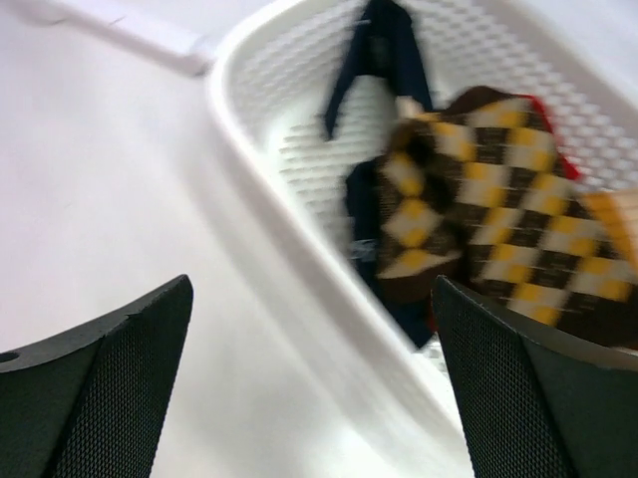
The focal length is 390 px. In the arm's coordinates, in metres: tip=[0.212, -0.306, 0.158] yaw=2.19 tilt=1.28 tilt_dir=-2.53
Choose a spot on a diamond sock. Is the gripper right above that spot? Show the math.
Diamond sock: pixel (478, 209)
Where the gripper would land: (305, 344)
Offset right in the image: about 0.094 m
Offset up in the image: about 0.060 m
Image right, in the arm's axes = (cos(yaw), sin(yaw)) = (cos(2.19), sin(2.19)) = (-0.580, 0.814)
Image up, in the arm's axes = (-sin(yaw), cos(yaw)) = (-0.814, -0.580)
Move = offset right * image right + offset up * image up = 0.094 * (-0.580, 0.814) + 0.060 * (-0.814, -0.580) = (-0.103, 0.042) m
New position = tip + move = (0.212, -0.306) + (-0.103, 0.042) = (0.109, -0.264) m
Distance to move = sqrt((-0.103)^2 + 0.042^2) = 0.111 m
Lined up (within 0.02 m)? 0.111 >= 0.02, so no
